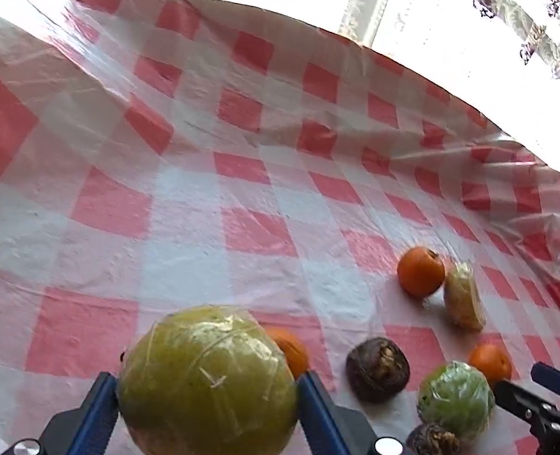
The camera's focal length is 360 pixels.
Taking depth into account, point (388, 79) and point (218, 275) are 49.4 cm apart.
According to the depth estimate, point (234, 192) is 32.5 cm from the camera.
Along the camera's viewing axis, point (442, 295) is 31.8 cm out.
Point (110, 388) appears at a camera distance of 9.4 cm.
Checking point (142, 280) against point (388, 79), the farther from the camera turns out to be point (388, 79).
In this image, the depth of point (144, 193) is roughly 27.2 cm.
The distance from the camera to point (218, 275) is 23.2 cm.
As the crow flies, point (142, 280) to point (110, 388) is 11.7 cm.
